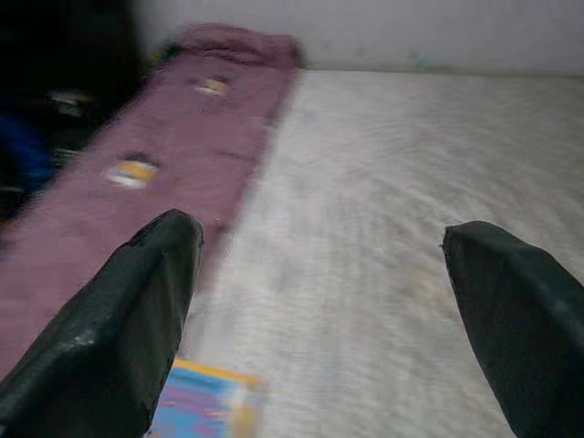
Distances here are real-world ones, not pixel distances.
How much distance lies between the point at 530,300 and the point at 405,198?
698 millimetres

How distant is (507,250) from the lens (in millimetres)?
78

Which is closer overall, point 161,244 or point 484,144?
point 161,244

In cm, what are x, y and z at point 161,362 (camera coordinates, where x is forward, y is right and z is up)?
(7.7, -2.7, -3.0)

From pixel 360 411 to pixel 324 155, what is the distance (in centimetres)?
56.8

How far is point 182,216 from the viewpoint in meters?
0.094

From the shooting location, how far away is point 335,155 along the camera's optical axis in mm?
866

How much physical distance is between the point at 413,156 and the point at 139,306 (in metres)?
0.865

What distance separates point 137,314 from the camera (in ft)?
0.207

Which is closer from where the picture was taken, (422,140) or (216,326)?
(216,326)

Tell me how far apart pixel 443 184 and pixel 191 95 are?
739mm

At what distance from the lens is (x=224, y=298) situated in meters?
0.555

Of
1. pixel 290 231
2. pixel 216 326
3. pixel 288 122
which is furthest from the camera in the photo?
pixel 288 122

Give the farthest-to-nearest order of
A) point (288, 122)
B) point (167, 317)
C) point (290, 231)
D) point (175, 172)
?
1. point (288, 122)
2. point (175, 172)
3. point (290, 231)
4. point (167, 317)

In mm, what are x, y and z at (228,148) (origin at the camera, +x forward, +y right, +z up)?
(853, -143, 154)

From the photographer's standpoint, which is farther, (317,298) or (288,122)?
(288,122)

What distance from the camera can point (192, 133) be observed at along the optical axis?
91.0 centimetres

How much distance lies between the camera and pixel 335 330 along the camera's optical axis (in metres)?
0.511

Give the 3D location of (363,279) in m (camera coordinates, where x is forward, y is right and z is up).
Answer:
(0.579, 0.113, -0.100)

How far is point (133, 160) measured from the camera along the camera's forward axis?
2.763 feet

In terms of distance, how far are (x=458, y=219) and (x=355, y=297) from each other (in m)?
0.277

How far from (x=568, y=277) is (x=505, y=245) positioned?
0.015 m

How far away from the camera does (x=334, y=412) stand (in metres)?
0.428
